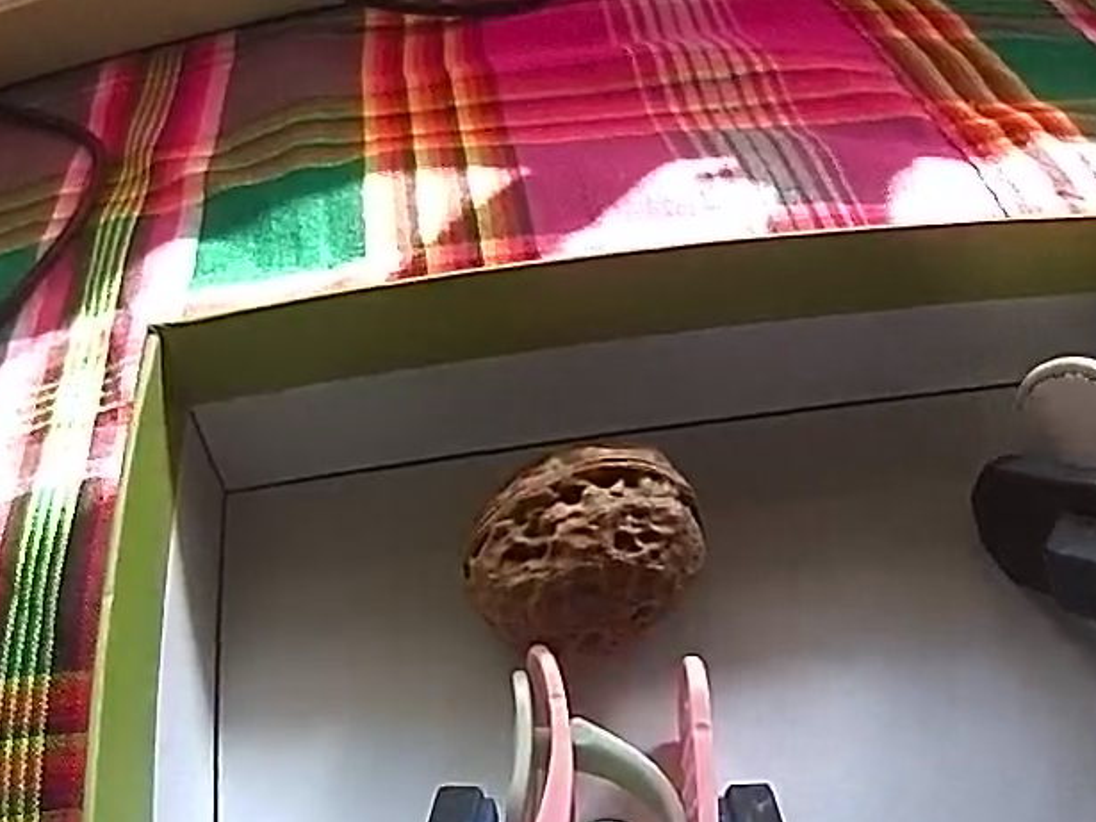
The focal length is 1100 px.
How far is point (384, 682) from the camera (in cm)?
14.2
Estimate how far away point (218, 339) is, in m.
0.14
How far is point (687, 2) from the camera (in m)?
0.26
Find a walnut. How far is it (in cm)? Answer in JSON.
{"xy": [583, 548], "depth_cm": 12.6}
